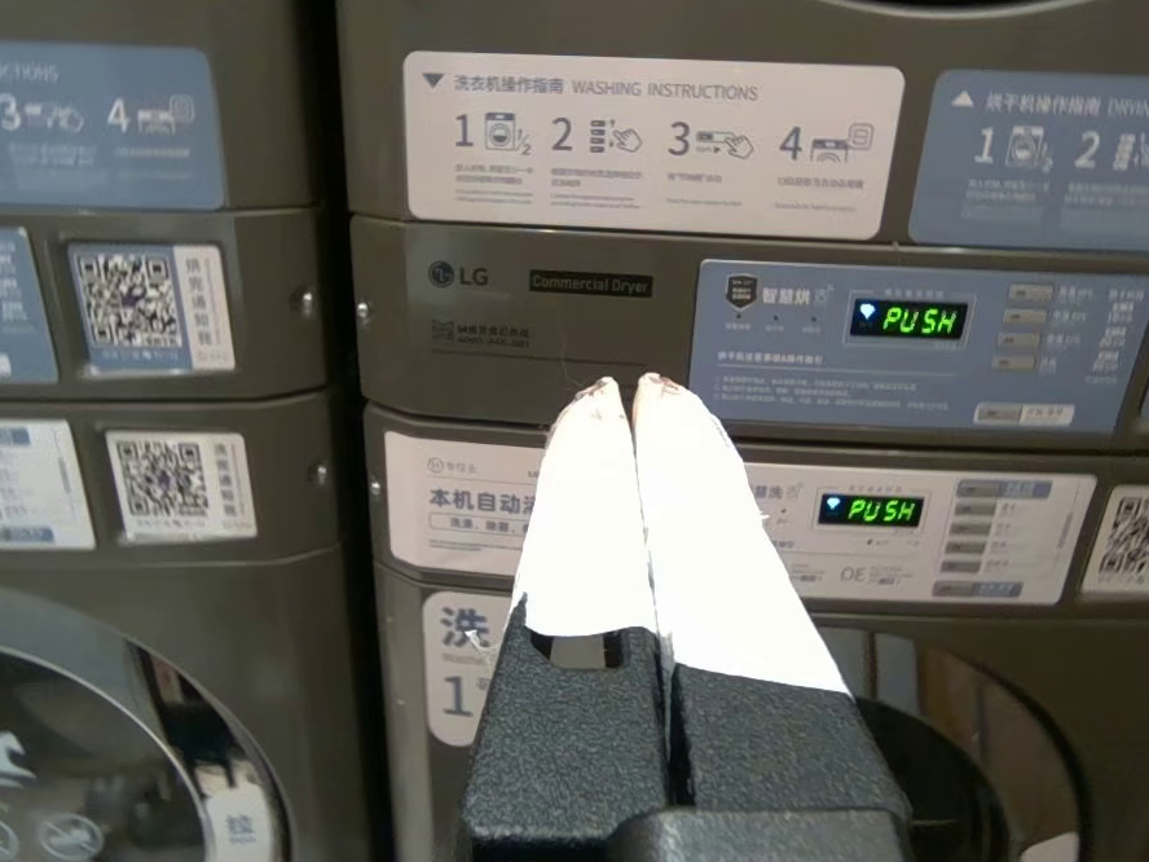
[request] What is the true length of the label reading LG Commercial Dryer at pixel x=616, y=143, not its size in pixels?
a. 11.1 inches
b. 5.6 inches
[reply] a. 11.1 inches
[request] How wide should I open the fingers to get around the label reading LG Commercial Dryer at pixel x=616, y=143?
a. 1.8 inches
b. 3.7 inches
[reply] b. 3.7 inches
